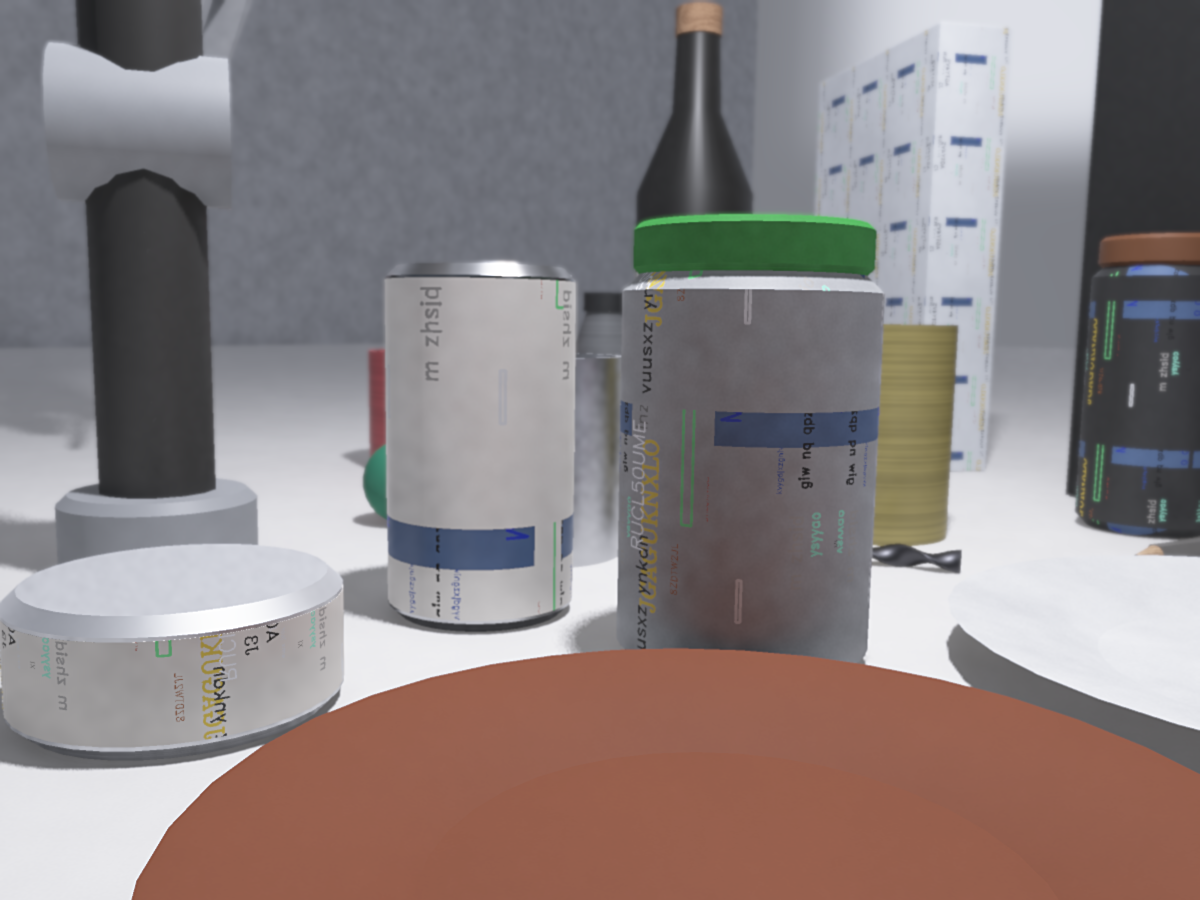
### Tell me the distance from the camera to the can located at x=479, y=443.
about 33.4 centimetres

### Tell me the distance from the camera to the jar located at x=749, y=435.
about 27.8 centimetres

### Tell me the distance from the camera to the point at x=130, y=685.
about 23.7 centimetres

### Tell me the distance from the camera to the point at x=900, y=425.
about 48.1 centimetres

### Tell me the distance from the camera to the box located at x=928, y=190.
about 70.8 centimetres

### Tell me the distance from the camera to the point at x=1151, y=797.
about 20.4 centimetres

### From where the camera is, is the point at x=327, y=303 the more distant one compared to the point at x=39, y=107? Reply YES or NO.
YES

